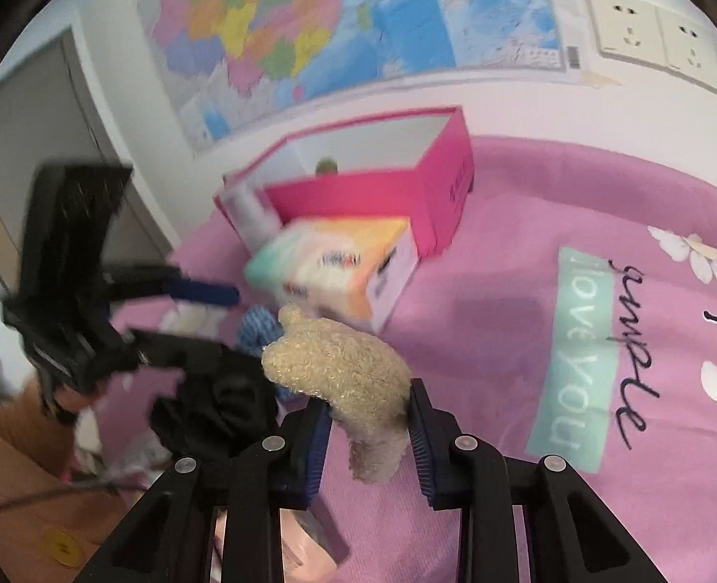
Give me the difference in range between the point at (213, 228) and the beige plush bear at pixel (339, 362), the first being farther.
Answer: Roughly 45.9 cm farther from the camera.
In this image, which is closer: the point at (257, 197) or the point at (376, 281)?
Answer: Pretty sure it's the point at (376, 281).
What is the depth value of the point at (293, 447)?
Answer: The camera is 7.3 cm from the point at (293, 447).
Find the real distance, not the image one, between the beige plush bear at pixel (339, 362) and the point at (213, 228).
Answer: Roughly 56.8 cm in a straight line.
Which one is deeper in the image, the point at (190, 128) or the point at (339, 512)?
Answer: Looks like the point at (190, 128).
How far from the camera would you say the point at (242, 437) is?
Answer: Its depth is about 13.6 cm.
